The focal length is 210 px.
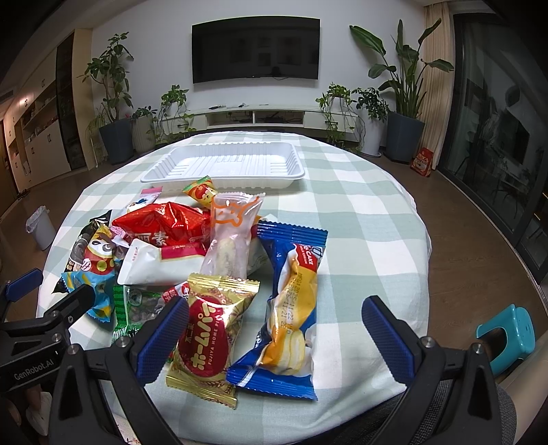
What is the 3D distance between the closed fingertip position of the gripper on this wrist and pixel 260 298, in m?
0.048

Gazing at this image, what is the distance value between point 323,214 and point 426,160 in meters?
2.163

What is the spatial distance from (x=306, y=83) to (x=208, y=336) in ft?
7.936

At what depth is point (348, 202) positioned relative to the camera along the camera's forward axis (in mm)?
295

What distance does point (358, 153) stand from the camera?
194.1cm

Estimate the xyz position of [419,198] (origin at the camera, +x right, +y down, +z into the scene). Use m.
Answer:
(1.151, -0.305, 1.372)

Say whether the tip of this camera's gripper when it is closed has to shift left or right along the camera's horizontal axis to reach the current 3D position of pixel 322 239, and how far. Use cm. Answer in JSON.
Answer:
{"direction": "right", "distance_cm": 3.8}

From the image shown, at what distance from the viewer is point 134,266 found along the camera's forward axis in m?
0.137

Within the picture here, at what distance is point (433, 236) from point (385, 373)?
1285mm

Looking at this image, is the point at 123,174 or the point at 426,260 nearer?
the point at 426,260

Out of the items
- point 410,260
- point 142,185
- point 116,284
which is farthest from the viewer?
point 142,185

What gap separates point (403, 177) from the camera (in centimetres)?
164.8

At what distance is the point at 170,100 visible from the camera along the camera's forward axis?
165.3 cm

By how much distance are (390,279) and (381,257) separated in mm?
31

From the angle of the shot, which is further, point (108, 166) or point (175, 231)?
point (108, 166)

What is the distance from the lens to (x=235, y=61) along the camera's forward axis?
5.250 feet

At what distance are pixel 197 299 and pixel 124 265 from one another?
7.8 centimetres

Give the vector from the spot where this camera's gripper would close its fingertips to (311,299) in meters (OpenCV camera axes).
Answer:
(0.023, 0.004, 0.003)

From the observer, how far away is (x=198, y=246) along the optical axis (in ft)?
0.554

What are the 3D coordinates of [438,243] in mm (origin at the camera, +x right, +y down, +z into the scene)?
(986, 38, 987)

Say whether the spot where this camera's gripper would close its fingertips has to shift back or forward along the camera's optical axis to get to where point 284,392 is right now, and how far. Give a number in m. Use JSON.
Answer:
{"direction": "back", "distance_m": 0.029}

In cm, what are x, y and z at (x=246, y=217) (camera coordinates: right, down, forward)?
(-2.0, -1.4, 15.1)

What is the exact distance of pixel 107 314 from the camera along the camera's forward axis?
0.124m

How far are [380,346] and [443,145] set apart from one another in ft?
9.476

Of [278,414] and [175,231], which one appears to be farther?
[175,231]

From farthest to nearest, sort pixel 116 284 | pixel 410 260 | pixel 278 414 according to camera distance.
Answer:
pixel 410 260 > pixel 116 284 > pixel 278 414

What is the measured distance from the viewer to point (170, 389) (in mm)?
104
